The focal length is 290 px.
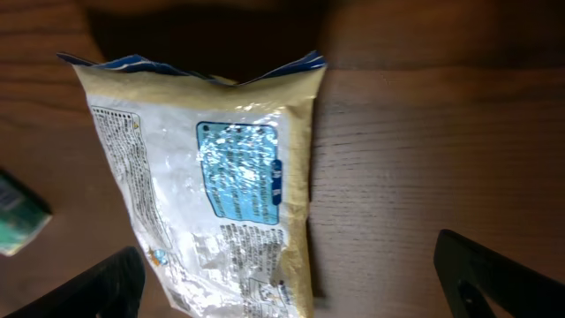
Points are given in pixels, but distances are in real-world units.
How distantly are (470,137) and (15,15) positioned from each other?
25.2cm

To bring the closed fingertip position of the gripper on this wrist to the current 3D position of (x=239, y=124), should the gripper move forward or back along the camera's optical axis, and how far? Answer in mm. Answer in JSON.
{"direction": "forward", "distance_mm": 23}

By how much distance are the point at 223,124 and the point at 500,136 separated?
4.92 inches

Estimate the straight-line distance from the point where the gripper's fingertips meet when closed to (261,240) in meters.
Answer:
0.06

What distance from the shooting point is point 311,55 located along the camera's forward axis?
0.401 ft

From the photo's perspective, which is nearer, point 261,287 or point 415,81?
point 415,81

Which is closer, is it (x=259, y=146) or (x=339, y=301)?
(x=259, y=146)

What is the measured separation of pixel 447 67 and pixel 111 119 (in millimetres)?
154

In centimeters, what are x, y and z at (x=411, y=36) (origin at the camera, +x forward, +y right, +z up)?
(11.9, 5.5, 5.1)

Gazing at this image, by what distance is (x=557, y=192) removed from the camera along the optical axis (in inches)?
5.36

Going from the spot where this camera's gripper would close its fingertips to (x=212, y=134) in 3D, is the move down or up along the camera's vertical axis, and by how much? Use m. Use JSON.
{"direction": "up", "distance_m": 0.045}

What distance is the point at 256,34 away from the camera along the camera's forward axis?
0.13 metres

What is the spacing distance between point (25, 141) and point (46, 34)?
99 millimetres

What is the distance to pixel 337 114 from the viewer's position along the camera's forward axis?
0.472 feet

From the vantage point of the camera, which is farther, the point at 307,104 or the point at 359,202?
the point at 359,202

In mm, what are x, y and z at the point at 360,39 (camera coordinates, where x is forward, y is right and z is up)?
(125, 35, 52)

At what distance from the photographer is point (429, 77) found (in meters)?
0.12

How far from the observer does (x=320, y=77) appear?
114 millimetres

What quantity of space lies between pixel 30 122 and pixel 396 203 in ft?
0.83

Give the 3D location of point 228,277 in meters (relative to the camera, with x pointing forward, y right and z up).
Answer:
(0.173, -0.031, -0.073)

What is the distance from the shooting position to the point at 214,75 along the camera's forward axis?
5.90 inches

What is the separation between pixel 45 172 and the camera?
0.23 metres

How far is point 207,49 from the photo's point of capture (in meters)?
0.14

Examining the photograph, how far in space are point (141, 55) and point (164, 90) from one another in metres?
0.05

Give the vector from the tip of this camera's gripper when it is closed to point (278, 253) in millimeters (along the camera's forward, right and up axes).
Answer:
(61, -1, -18)

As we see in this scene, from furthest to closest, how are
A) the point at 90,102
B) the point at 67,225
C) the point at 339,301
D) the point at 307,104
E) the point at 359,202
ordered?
the point at 67,225, the point at 339,301, the point at 359,202, the point at 90,102, the point at 307,104

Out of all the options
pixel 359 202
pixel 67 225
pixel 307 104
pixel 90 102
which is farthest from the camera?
pixel 67 225
